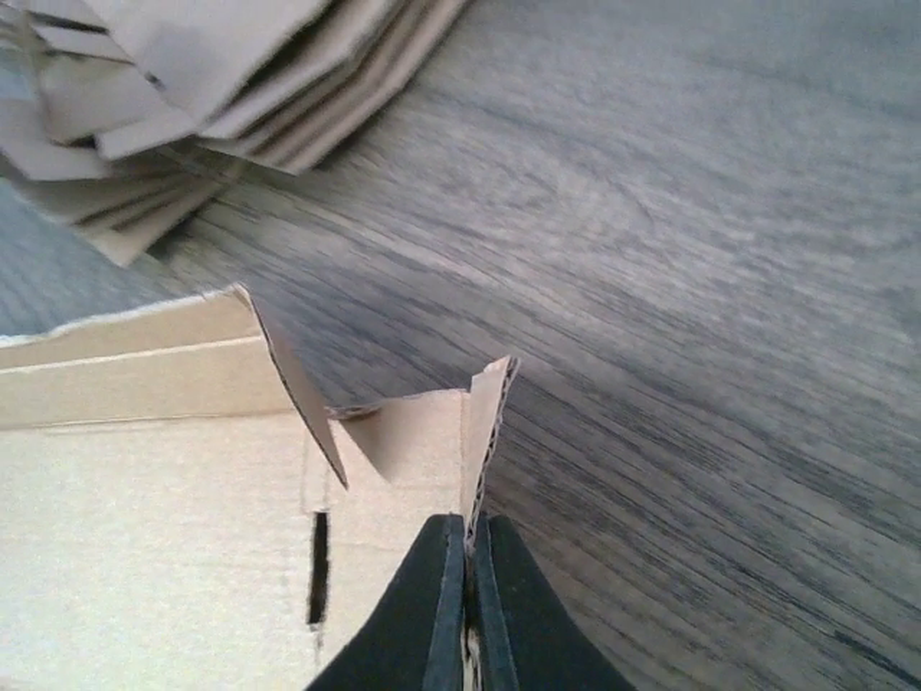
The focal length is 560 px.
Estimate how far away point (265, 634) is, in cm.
16.2
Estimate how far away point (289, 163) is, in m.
0.22
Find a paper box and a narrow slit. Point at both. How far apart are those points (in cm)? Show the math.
Paper box: pixel (209, 526), depth ≈ 18.2 cm
Narrow slit: pixel (321, 526), depth ≈ 16.8 cm
Offset across the image ≈ 4.0 cm
Depth offset = 18.2 - 16.8 = 1.4 cm
Straight-line distance = √(offset across the image² + depth offset²) = √(4.0² + 1.4²) = 4.2 cm
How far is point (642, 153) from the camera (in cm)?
18.3
